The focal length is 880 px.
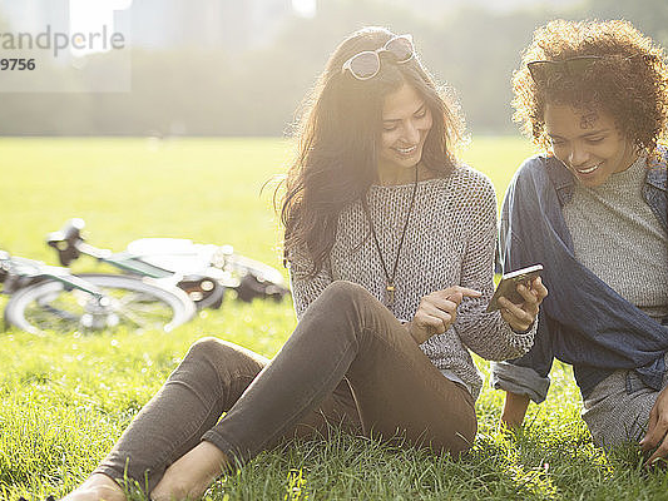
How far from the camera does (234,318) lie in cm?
572

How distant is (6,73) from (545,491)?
4756 cm

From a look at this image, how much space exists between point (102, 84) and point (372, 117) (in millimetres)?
52330

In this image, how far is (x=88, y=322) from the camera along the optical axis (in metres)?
5.42

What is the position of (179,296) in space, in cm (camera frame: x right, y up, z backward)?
(-99, -29, -565)

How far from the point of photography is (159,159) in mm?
26007

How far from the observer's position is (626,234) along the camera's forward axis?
3126 mm

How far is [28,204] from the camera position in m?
13.3

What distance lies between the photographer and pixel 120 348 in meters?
4.76

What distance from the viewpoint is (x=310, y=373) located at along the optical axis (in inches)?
99.8

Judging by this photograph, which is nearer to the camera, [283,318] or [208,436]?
[208,436]

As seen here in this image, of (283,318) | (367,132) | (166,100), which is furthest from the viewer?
(166,100)

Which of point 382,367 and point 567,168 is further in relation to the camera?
point 567,168

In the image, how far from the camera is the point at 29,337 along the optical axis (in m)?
5.19

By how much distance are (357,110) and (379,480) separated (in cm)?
123

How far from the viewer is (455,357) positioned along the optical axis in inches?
118

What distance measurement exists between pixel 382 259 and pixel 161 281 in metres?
3.00

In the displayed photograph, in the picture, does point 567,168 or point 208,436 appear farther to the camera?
point 567,168

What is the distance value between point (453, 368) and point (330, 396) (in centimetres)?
43

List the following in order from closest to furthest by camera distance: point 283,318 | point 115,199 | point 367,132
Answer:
point 367,132 → point 283,318 → point 115,199

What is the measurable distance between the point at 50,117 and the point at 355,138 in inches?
1884

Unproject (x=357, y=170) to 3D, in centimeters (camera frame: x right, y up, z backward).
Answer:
(8, 28, -313)

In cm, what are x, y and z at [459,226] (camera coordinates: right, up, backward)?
(43, 8, -307)
